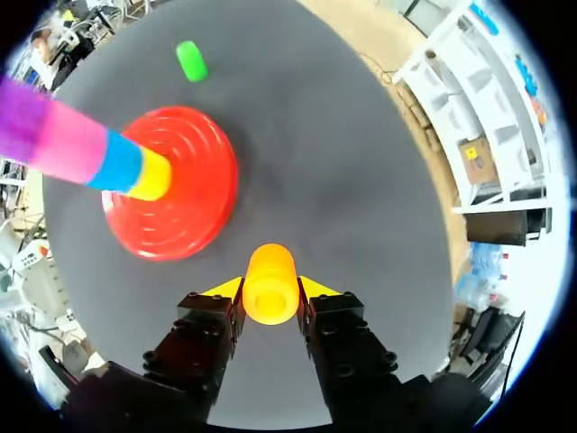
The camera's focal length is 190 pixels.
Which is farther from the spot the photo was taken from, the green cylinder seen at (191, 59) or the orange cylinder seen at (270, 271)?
the green cylinder

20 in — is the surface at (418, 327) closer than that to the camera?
yes

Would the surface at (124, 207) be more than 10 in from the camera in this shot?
no

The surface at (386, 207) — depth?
7.8 in

